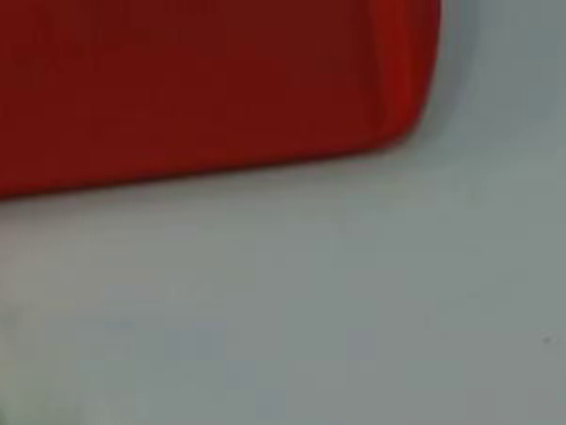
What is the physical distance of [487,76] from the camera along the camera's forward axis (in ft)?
1.814

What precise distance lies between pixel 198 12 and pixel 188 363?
8.50 inches

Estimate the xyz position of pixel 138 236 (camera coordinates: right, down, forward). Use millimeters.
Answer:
(-63, 10, 516)

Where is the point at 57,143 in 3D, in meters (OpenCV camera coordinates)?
(-0.105, -0.032, 0.556)

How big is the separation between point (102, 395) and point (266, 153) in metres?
0.135

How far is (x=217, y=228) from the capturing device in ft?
1.681

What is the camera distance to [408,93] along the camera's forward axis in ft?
1.744

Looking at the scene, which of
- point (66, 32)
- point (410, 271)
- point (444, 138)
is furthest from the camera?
point (66, 32)

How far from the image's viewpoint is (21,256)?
0.517 metres

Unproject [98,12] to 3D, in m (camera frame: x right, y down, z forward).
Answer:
(-0.096, -0.105, 0.616)

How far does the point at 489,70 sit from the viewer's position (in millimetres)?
556

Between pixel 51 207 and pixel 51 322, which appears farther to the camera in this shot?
pixel 51 207

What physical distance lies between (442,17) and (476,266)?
16.3cm

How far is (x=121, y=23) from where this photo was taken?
0.608 m

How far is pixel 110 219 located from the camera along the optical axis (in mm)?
525

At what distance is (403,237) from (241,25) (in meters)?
0.165

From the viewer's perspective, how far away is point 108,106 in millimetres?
569

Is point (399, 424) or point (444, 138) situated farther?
point (444, 138)

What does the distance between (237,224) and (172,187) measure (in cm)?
4.0

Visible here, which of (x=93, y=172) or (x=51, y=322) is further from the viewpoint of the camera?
(x=93, y=172)

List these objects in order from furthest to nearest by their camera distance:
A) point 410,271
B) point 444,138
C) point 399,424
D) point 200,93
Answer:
point 200,93
point 444,138
point 410,271
point 399,424

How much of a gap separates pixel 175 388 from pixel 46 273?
0.287 feet

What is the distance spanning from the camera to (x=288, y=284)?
487mm
